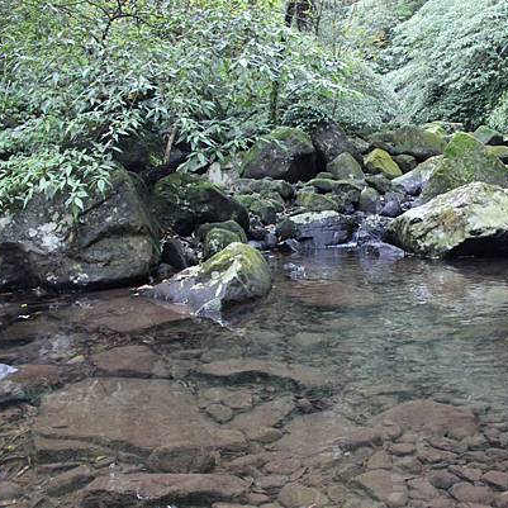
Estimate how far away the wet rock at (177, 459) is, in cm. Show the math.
Endpoints: (146, 458), (216, 458)
Real span ~ 32.4 cm
Span in the image = 216 - 146 = 70 px
Focal length ~ 590 px
Depth = focal length * real span / span in the image = 590 * 32.4 / 70 = 273.1 cm
